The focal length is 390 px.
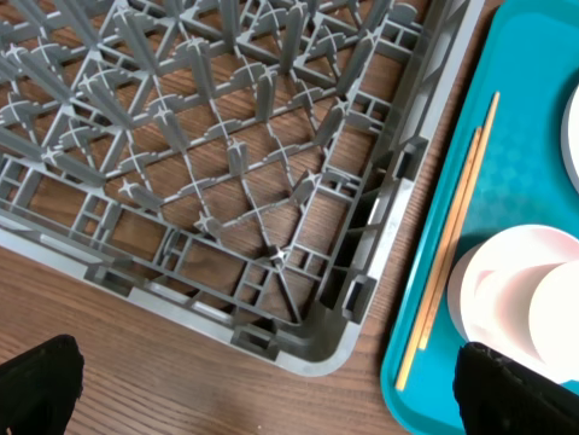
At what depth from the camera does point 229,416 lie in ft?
1.051

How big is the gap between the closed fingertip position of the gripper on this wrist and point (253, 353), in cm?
14.1

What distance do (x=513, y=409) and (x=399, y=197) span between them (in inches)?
7.03

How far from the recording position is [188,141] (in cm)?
31.6

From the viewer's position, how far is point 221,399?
12.63 inches

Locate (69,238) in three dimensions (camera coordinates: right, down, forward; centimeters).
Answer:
(-16.0, 1.5, 27.6)

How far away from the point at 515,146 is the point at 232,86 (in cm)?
26.2

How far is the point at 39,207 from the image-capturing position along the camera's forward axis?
0.316 m

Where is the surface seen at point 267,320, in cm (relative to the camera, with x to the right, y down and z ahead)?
(-1.9, 8.4, 32.0)

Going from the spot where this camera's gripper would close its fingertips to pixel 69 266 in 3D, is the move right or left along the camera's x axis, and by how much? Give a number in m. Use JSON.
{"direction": "left", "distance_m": 0.124}

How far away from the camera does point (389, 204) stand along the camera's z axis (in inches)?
9.90

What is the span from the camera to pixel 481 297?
30.2 centimetres

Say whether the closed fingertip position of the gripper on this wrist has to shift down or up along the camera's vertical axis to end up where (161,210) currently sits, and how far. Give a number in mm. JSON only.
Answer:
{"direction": "up", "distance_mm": 39}

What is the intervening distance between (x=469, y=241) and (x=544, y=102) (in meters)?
0.151

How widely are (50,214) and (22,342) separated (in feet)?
0.355

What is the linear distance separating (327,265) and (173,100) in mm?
185

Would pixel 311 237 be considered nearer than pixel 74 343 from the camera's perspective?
No

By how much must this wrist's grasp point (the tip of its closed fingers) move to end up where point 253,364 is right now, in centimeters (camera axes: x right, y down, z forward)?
(-2.4, 8.9, 23.1)

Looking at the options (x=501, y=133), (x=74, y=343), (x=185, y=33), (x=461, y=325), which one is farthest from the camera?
(x=501, y=133)

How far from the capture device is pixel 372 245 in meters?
0.250

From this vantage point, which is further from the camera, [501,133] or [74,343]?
[501,133]

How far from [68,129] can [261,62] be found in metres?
0.176

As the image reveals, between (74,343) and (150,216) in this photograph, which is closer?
(74,343)

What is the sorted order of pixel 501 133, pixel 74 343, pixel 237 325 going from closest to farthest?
pixel 74 343 → pixel 237 325 → pixel 501 133

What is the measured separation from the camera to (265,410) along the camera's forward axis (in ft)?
1.061

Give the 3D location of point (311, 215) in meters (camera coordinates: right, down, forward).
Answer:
(0.018, -0.001, 0.335)

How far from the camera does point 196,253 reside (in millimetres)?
325
